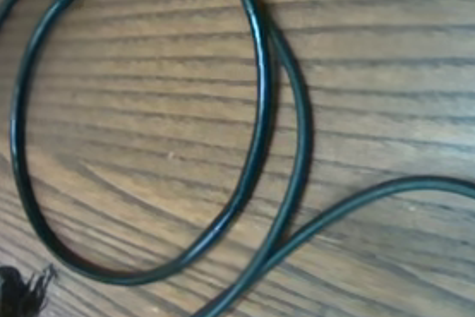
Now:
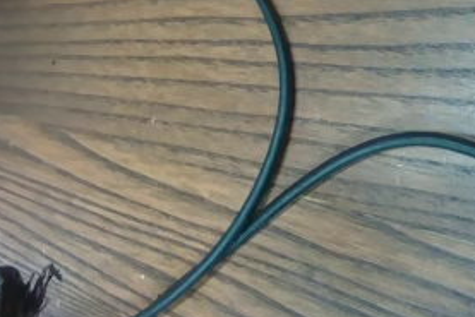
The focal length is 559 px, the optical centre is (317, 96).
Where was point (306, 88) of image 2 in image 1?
[321, 130]
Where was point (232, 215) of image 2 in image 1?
[248, 252]
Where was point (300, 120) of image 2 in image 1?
[316, 161]
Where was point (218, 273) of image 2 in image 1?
[234, 310]
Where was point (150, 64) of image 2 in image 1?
[169, 101]
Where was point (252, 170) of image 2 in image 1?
[267, 208]
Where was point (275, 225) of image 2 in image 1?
[288, 262]
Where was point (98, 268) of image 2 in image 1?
[112, 299]
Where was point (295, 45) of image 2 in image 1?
[312, 88]
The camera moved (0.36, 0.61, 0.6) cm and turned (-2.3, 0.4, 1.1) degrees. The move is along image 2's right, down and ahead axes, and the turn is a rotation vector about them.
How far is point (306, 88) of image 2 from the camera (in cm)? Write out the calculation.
In image 1: (321, 130)
Lens distortion: small
Without the rotation = (321, 130) rotated by (2.3, -0.4, -1.1) degrees = (318, 107)
Disparity in y = 107 − 88 = 19 px
Pixels from centre = 107 − 96 = 11 px
Depth = (focal length × move down − pixels from centre × move ahead) ÷ disparity = (559 × 0.61 − 11 × 0.6) ÷ 19 = (340.99 − 6.6) ÷ 19 = 334.39 ÷ 19 = 17.6 cm
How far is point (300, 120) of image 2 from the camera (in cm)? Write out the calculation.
In image 1: (316, 161)
Lens distortion: small
Without the rotation = (316, 161) rotated by (2.3, -0.4, -1.1) degrees = (313, 138)
Disparity in y = 138 − 120 = 18 px
Pixels from centre = 138 − 96 = 42 px
Depth = (focal length × move down − pixels from centre × move ahead) ÷ disparity = (559 × 0.61 − 42 × 0.6) ÷ 18 = (340.99 − 25.2) ÷ 18 = 315.79 ÷ 18 = 17.5 cm
